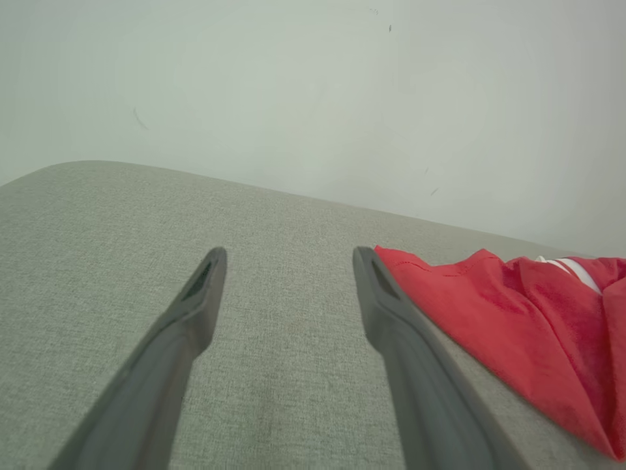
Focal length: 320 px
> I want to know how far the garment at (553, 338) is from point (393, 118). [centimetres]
41.3 cm
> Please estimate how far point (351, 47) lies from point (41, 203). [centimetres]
46.7 cm
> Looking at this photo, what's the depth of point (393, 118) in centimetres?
54.9 cm
